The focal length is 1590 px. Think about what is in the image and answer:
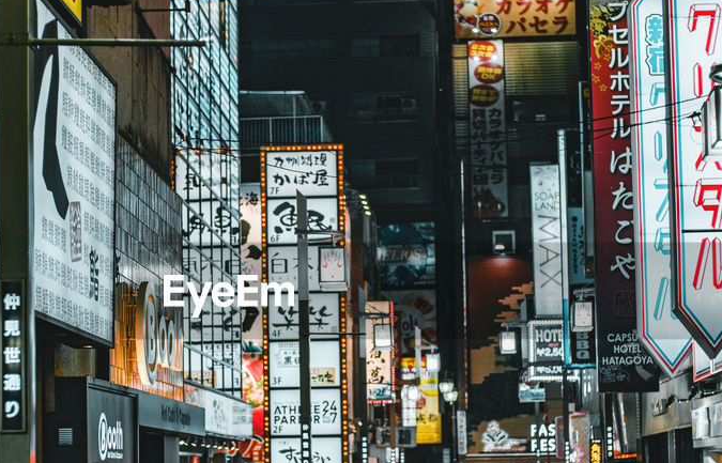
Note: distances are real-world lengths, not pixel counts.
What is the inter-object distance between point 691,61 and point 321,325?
756 inches

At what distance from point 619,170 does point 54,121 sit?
53.0 ft

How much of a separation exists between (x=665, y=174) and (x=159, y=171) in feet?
28.3

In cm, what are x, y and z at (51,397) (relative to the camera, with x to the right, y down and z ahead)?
(-354, 190, 1806)

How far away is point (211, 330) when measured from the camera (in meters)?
35.9

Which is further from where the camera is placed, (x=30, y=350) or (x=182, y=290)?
(x=182, y=290)

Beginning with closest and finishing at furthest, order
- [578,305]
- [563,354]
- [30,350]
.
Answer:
1. [30,350]
2. [578,305]
3. [563,354]

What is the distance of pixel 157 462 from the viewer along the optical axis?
23.1 meters

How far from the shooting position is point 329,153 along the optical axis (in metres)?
39.4

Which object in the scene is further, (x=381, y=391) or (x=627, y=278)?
(x=381, y=391)

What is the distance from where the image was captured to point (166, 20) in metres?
25.3

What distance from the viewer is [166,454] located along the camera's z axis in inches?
912

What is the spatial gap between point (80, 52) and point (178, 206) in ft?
31.2

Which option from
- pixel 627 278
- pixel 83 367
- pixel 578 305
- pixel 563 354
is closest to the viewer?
pixel 83 367

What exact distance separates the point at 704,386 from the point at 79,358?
598 inches

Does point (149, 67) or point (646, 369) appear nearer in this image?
point (149, 67)

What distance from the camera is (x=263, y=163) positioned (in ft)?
127

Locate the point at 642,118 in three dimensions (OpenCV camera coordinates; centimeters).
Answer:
(477, -192, 2706)

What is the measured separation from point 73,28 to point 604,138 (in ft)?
49.6

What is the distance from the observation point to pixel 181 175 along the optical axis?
3207 centimetres

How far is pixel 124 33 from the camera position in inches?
882

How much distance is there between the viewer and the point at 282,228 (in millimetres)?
38849

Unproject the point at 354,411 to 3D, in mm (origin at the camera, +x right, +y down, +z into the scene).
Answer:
(-225, 6291, 55339)
